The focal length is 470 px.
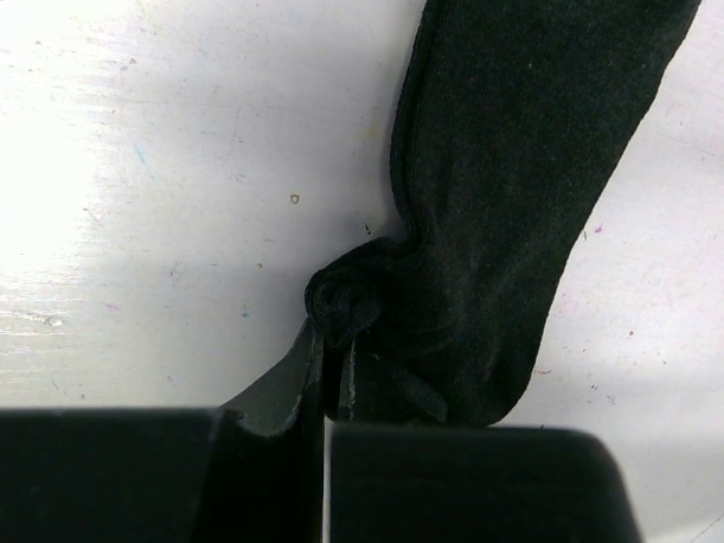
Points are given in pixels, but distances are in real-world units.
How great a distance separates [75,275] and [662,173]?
0.209 m

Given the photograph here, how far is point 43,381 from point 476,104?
0.500 feet

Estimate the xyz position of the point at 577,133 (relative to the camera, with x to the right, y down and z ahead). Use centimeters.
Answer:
(7.3, -4.7, 15.6)

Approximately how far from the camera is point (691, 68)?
6.53 inches

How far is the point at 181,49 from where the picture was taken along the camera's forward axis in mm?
111

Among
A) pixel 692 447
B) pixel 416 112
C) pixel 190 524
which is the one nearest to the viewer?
pixel 190 524

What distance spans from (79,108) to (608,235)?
185mm

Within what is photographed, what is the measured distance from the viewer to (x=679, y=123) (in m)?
0.175

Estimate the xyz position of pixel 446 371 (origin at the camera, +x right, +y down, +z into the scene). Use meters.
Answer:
(0.032, 0.039, 0.179)

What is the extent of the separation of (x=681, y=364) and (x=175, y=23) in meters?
0.275

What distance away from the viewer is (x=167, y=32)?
0.358 feet

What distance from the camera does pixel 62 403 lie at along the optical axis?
138 millimetres

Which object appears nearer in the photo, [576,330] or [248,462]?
[248,462]

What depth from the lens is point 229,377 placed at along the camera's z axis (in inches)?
6.04

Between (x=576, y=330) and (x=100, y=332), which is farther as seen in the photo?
(x=576, y=330)

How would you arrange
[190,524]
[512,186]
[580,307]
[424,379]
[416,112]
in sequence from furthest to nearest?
[580,307] > [424,379] > [512,186] > [416,112] > [190,524]

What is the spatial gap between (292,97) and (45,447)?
11.0 cm

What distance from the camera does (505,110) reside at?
145 mm

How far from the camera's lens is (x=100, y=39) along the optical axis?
0.346 ft

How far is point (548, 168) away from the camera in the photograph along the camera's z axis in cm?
15.8

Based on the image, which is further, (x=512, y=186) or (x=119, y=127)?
(x=512, y=186)

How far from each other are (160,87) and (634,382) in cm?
24.7

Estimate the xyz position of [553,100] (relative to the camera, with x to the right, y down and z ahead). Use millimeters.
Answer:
(62, -55, 148)
